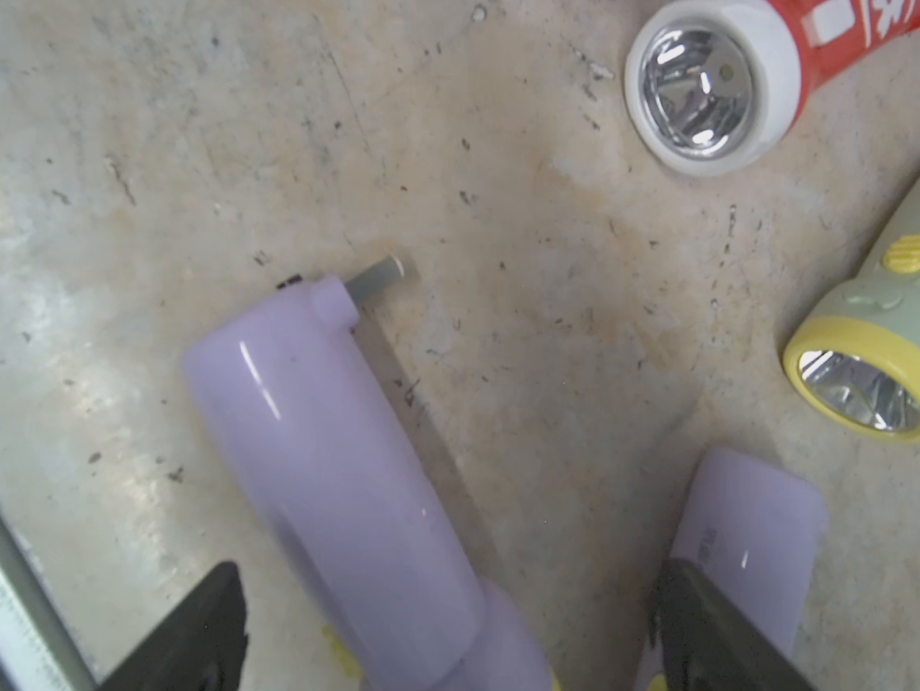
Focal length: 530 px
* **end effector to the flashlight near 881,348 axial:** 2.8 inches
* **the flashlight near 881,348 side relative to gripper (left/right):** right
